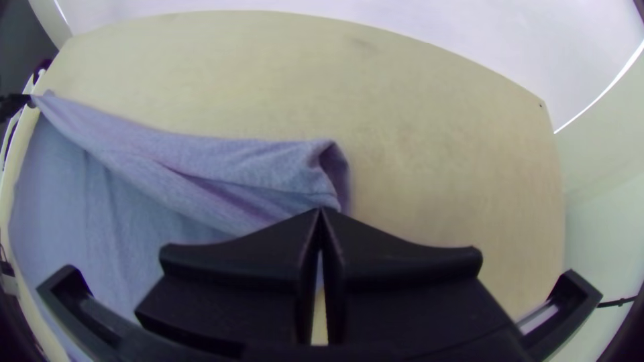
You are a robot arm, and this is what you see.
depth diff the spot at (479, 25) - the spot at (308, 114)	9.0 cm
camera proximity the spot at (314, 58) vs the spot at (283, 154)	the spot at (283, 154)
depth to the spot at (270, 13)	25.1 cm
